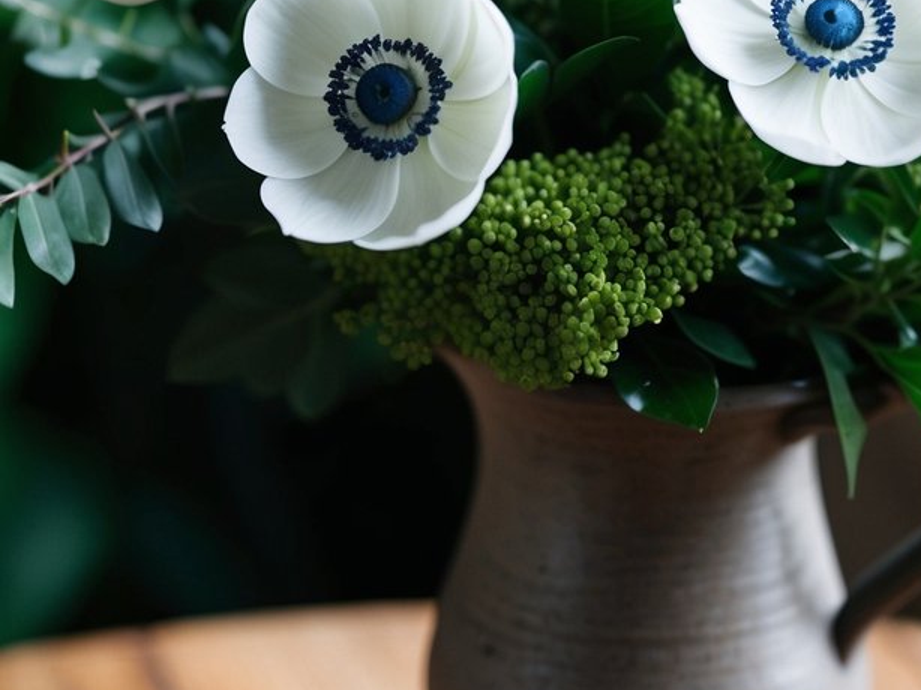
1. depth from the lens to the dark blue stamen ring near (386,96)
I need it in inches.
The depth is 29.9 in.
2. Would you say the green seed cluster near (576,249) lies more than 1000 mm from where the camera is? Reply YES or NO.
NO
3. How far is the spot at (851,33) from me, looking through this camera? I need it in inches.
That's 29.9 in.
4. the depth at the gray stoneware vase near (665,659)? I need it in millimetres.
Maybe 844 mm.
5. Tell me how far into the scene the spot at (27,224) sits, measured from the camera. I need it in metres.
0.791 m or so.
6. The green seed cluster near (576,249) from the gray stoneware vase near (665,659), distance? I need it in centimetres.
Straight line: 13.7 cm.
